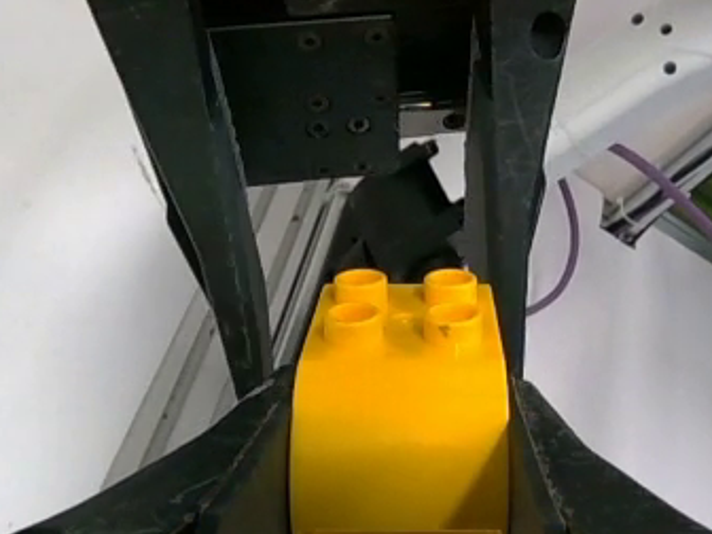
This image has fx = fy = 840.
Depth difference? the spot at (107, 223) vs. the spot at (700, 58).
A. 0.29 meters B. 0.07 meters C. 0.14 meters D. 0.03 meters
C
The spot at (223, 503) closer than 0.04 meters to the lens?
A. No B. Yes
A
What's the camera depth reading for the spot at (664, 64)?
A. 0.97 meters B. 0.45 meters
B
